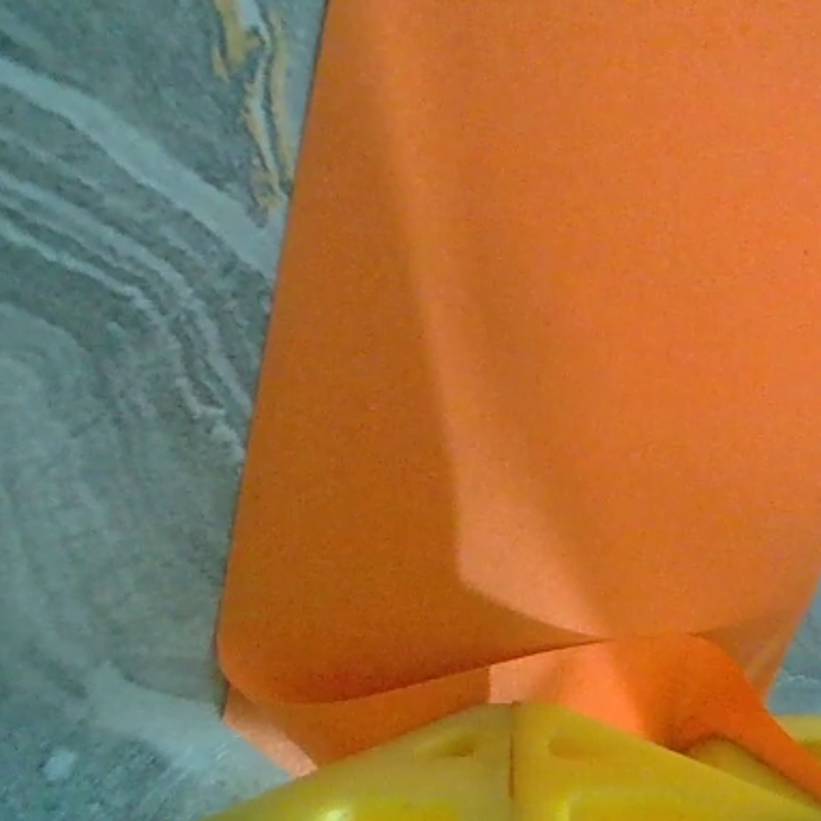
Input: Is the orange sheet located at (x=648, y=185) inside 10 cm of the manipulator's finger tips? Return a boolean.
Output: true
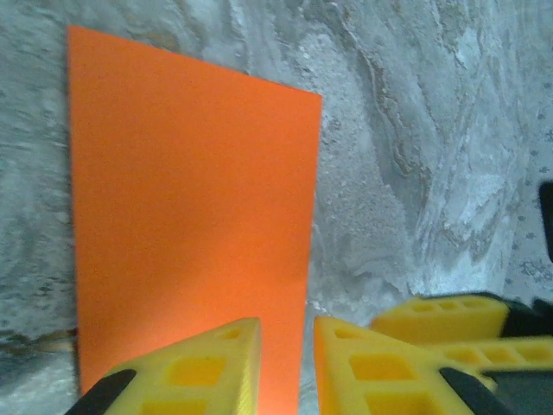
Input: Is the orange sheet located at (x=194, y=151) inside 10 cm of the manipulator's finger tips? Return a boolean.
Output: true
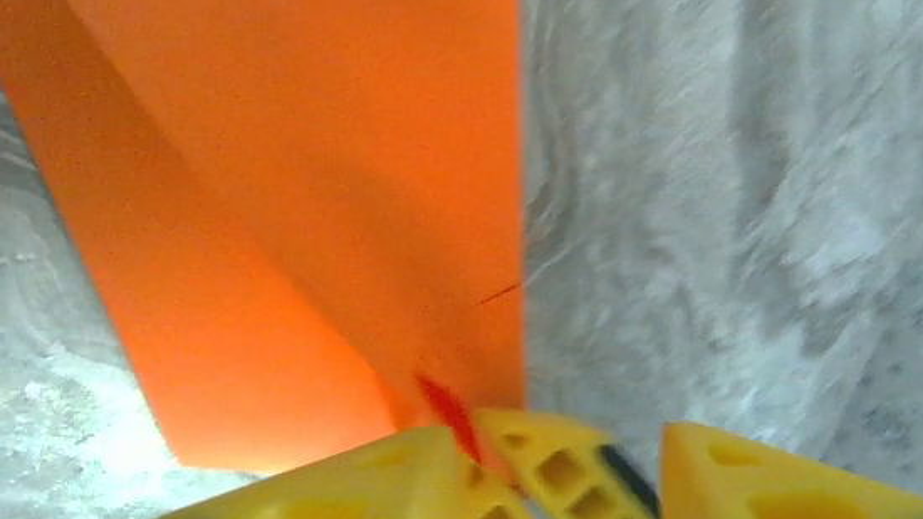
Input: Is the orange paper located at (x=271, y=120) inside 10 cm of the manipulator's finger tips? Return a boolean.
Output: true
